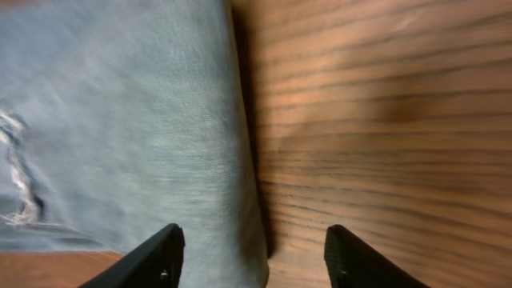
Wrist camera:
To be level with the rip, the gripper must still advance 6.6 inches.
For the fingers to line up with the rip, the hand should shift 9.6 inches left.
